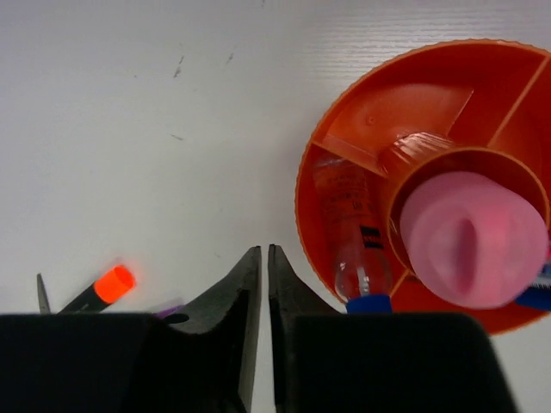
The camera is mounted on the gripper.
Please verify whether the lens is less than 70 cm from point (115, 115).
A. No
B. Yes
B
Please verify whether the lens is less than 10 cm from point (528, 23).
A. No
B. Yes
A
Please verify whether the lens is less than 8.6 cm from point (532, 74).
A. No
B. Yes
A
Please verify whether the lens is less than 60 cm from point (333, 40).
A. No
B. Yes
B
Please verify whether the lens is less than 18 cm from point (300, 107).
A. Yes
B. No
B
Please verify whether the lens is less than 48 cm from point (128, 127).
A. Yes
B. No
A
